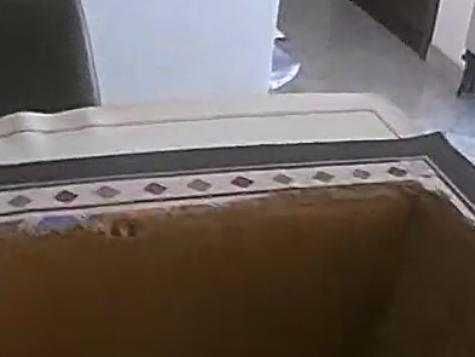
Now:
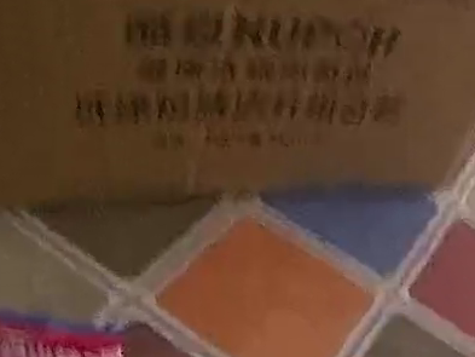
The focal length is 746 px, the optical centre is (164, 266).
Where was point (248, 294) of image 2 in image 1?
out of view
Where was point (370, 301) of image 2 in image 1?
out of view
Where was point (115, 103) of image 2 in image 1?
out of view
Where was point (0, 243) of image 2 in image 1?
out of view
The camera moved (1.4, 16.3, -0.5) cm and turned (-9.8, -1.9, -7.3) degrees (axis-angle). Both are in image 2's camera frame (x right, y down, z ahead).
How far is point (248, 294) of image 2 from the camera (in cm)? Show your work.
In image 1: out of view, so can't triangulate
Estimated depth ≈ 28.6 cm
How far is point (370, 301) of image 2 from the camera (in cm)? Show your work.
In image 1: out of view, so can't triangulate
Estimated depth ≈ 29.2 cm
